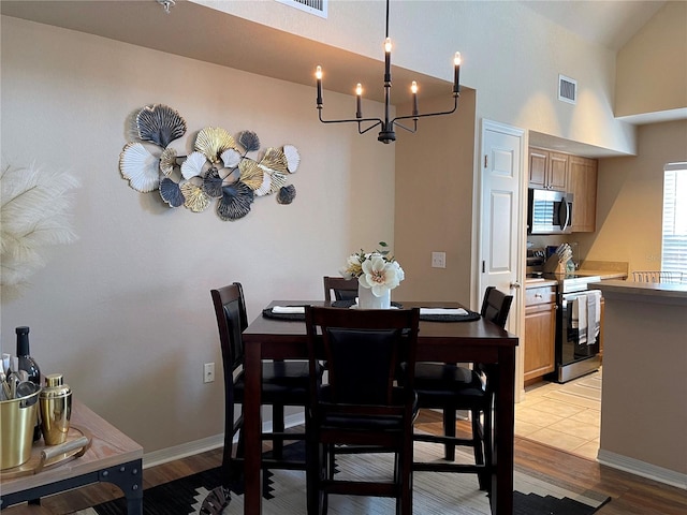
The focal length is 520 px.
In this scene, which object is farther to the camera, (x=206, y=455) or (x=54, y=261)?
(x=206, y=455)

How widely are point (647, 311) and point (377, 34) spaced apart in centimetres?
211

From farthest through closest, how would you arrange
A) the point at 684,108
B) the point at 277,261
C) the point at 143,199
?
the point at 684,108, the point at 277,261, the point at 143,199

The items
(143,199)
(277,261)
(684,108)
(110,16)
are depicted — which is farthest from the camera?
(684,108)

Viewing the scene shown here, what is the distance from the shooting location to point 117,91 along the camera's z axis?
2.66m

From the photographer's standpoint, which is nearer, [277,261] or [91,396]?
[91,396]

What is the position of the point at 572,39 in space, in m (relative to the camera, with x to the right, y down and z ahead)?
(1.91, -1.82, 4.37)

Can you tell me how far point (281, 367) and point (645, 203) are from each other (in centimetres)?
451

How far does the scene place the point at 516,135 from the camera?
3.93 meters

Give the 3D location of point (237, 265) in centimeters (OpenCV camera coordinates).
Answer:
(-64, 5, 318)

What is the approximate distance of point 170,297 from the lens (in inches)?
114

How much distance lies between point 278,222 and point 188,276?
684 millimetres

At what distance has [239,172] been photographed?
3.12m

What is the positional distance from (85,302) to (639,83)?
4.86 metres

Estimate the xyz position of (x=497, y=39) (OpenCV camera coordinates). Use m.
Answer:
(1.08, -1.54, 3.69)

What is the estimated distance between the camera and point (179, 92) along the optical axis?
288cm

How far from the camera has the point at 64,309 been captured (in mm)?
2545

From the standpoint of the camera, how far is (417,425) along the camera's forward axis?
3.52 metres

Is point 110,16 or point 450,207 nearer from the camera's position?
point 110,16

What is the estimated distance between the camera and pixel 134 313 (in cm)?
278

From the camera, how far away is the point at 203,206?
299 centimetres

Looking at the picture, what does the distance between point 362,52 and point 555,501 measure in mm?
2523

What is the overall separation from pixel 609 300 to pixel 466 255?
3.21 feet
